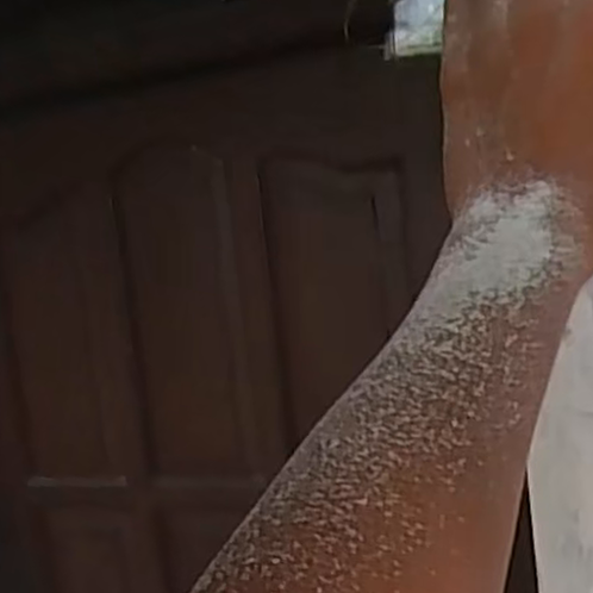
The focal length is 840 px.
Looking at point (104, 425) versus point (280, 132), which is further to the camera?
point (104, 425)

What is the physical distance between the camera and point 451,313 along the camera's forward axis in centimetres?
26.6

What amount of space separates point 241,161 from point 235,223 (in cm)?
7.3

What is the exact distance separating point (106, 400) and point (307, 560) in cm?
96.6

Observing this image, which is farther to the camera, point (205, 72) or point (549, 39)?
point (205, 72)

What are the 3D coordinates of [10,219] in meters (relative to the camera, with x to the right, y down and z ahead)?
(-0.380, -0.102, 1.105)

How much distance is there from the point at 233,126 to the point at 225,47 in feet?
0.284

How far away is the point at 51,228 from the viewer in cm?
109.5

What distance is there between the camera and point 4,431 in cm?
114.9

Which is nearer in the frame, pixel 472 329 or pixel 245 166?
pixel 472 329

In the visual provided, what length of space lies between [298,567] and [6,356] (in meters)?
1.031

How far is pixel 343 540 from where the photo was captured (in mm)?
181

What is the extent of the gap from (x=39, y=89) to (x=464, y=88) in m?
0.823

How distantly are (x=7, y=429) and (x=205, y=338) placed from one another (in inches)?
13.17

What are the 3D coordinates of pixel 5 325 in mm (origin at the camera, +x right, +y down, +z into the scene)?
(-396, 39, 1119)

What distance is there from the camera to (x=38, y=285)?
1.112 m

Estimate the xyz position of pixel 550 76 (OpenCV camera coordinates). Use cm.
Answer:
(8.8, -7.6, 31.1)

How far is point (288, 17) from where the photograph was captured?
94.7cm

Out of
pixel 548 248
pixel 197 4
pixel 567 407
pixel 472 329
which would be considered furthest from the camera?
pixel 197 4

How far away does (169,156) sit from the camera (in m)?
1.030

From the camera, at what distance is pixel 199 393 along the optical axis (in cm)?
106.3

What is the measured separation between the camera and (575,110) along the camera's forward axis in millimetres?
309

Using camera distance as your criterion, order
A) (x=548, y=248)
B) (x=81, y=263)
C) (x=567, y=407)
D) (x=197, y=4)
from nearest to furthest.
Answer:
(x=548, y=248) → (x=567, y=407) → (x=197, y=4) → (x=81, y=263)
